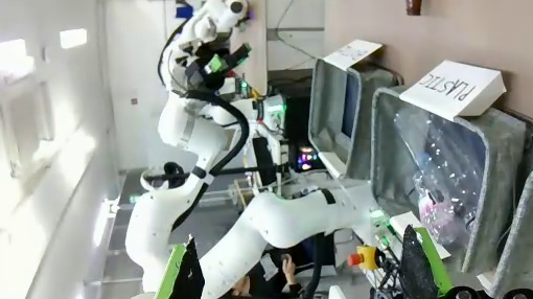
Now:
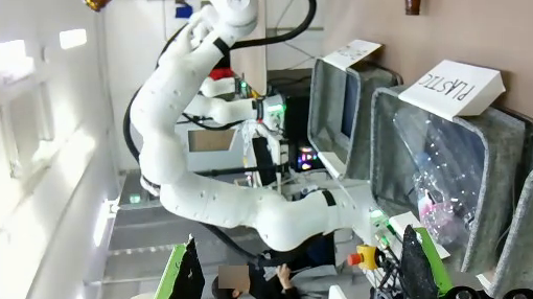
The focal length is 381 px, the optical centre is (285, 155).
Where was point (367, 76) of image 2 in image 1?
[368, 76]
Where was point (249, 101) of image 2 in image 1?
[249, 102]
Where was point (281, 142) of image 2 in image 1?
[281, 142]
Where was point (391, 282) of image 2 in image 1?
[391, 283]
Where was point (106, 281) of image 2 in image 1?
[105, 281]
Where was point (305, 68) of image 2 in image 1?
[306, 68]
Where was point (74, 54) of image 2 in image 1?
[75, 54]
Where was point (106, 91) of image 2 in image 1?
[106, 91]
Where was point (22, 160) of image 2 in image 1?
[22, 160]
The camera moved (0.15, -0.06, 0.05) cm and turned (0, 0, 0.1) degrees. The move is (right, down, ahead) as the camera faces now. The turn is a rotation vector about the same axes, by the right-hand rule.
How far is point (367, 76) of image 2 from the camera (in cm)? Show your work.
Same point in image 1: (368, 76)
Lens distortion: small
With the camera's turn undone = (368, 76) rotated by (0, 0, -0.1) degrees = (368, 76)
Parallax in x = 368 - 367 = 1 px, too small to triangulate
Depth ≈ 69.2 cm
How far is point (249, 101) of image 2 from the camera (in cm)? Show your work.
Same point in image 1: (249, 102)
Lens distortion: small
With the camera's turn undone = (249, 102) rotated by (0, 0, -0.1) degrees = (249, 102)
Parallax in y = 102 - 101 = 1 px, too small to triangulate
Depth ≈ 215.5 cm
